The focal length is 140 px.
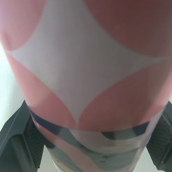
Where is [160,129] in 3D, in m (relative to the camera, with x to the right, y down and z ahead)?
(0.033, 0.020, 0.065)

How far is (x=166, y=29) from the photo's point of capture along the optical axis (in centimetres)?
4.1

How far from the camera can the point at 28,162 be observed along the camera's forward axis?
6.1cm

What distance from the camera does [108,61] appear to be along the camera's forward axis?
1.69 inches

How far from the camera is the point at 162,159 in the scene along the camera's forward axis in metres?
0.07

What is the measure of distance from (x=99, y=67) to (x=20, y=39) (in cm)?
2.7

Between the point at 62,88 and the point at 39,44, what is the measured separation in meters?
0.02

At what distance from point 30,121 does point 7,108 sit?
0.283ft

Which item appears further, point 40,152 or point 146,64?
point 40,152

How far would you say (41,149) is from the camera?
68mm

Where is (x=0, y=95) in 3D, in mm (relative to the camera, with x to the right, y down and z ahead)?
(-87, 10, 138)

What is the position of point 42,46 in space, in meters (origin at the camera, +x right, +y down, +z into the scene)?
(-0.013, -0.012, 0.043)

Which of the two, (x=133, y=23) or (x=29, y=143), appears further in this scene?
(x=29, y=143)

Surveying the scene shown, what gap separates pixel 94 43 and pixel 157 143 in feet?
0.18

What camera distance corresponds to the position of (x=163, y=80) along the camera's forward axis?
5.3 cm

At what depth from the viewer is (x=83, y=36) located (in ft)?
0.13

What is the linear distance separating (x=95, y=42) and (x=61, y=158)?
0.175 feet

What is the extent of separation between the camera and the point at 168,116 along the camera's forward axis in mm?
63

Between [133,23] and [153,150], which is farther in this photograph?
[153,150]

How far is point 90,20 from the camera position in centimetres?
3.7
